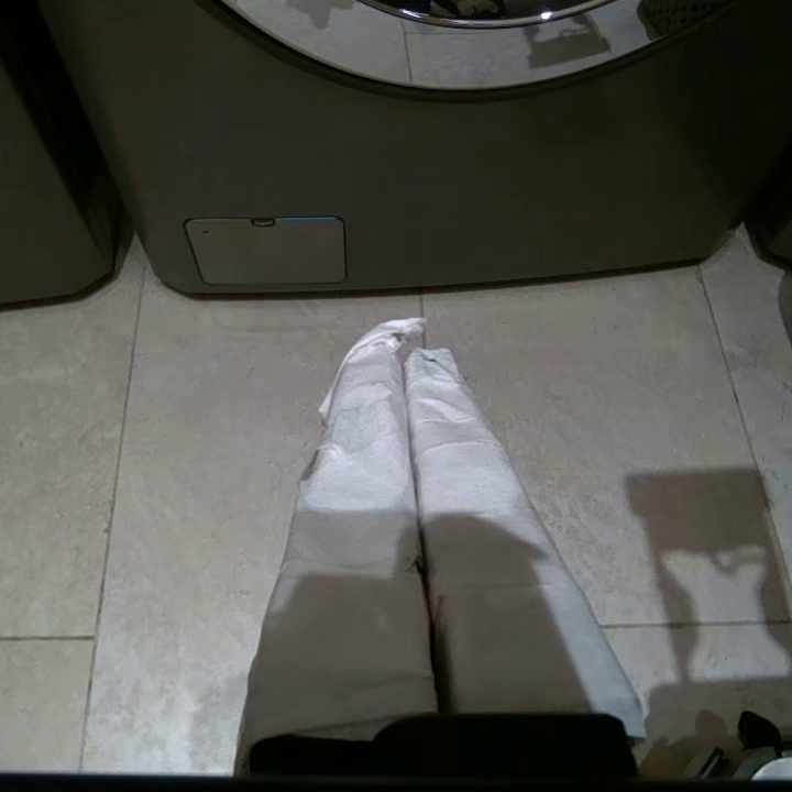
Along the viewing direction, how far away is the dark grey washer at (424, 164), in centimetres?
~65.1 cm
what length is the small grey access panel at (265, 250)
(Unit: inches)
~6.3 in
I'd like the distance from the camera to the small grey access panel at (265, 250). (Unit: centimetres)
~75.4 cm
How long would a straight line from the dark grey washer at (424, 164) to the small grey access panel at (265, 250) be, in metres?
~0.194 m
